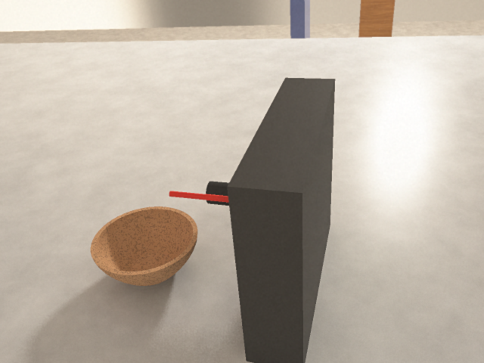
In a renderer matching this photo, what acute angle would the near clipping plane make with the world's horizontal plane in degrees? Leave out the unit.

58

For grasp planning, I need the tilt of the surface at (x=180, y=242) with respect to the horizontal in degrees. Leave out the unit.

51

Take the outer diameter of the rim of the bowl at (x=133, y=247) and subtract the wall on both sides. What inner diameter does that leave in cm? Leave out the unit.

10

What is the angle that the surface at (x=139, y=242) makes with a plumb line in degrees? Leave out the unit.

41

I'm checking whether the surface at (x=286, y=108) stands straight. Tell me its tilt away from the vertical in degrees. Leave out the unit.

90

